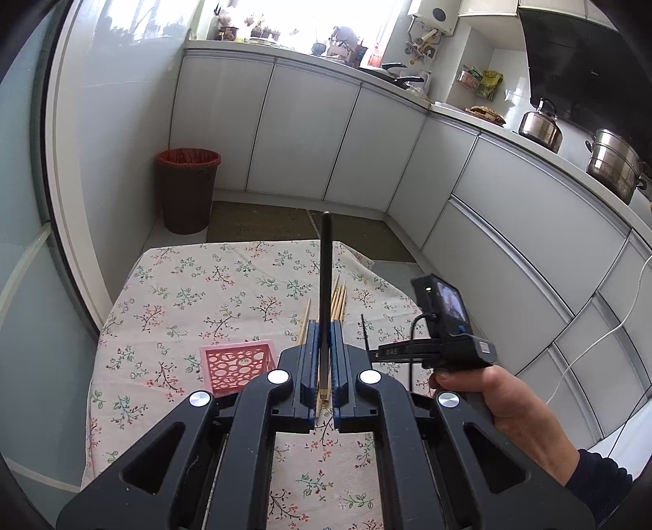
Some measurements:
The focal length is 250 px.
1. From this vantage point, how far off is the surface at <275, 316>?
40.6 centimeters
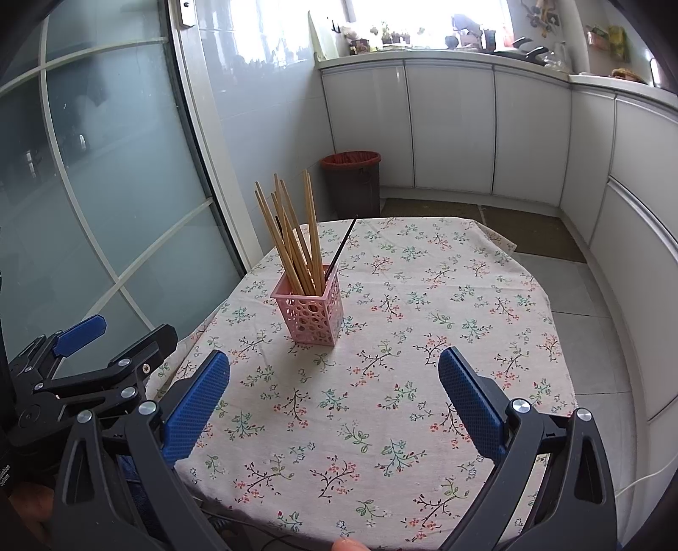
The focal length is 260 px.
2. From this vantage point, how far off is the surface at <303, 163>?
98.2 centimeters
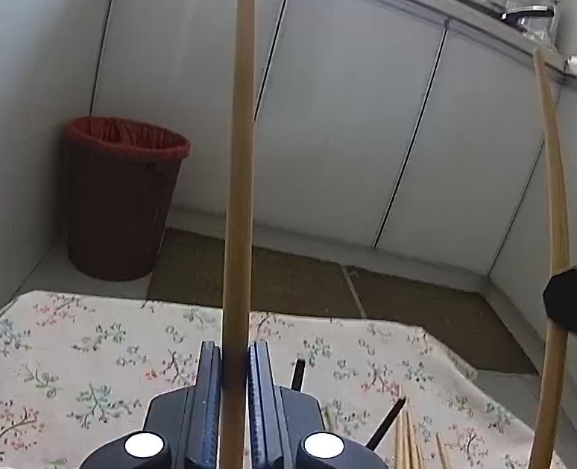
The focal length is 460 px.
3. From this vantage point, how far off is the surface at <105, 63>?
98.1 centimeters
